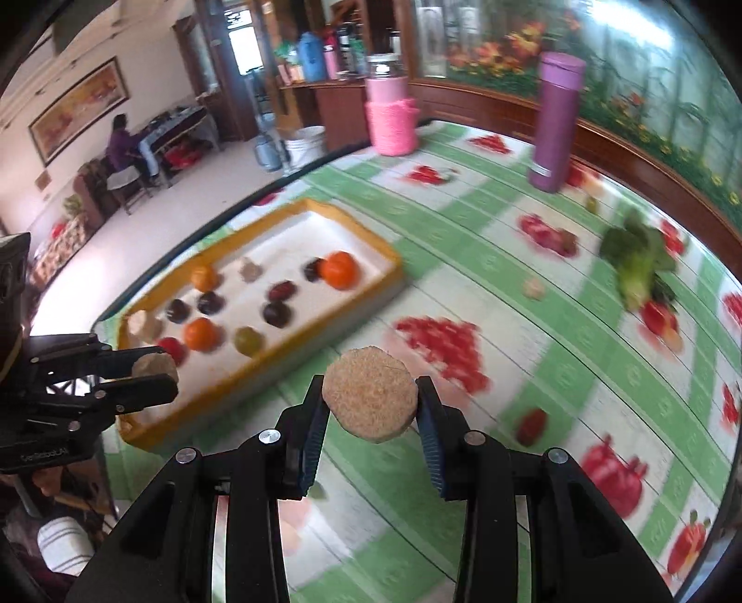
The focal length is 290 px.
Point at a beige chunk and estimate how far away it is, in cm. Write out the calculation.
Location: (369, 390)
Endpoints: (335, 417), (406, 370)
Apparent span = √((406 - 335)² + (417 - 370)²) = 85 px
Real span ≈ 3.3 cm
Depth = focal length × real span / apparent span = 290 × 3.3 / 85 = 11.3 cm
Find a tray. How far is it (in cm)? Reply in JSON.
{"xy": [307, 229], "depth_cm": 34.1}
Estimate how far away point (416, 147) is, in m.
0.44
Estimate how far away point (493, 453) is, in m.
0.07
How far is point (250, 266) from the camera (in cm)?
29.0
